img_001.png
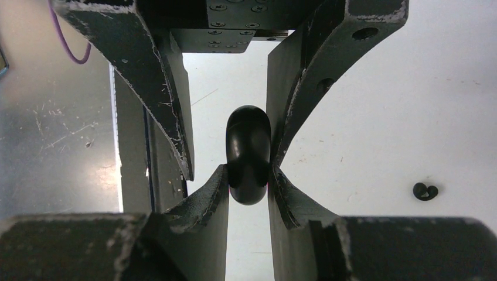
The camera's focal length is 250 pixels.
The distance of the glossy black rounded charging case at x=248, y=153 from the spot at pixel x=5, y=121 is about 0.65 m.
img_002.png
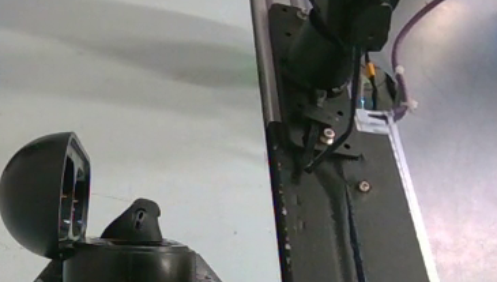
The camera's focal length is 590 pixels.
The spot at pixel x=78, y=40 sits 0.53 m from the camera.
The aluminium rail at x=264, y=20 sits 0.65 m from the camera.
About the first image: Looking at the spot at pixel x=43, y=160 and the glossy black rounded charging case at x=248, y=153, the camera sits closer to the glossy black rounded charging case at x=248, y=153.
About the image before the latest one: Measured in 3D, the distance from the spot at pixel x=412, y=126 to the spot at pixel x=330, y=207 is 0.15 m.
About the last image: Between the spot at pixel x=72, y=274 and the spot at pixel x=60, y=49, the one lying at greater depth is the spot at pixel x=60, y=49.
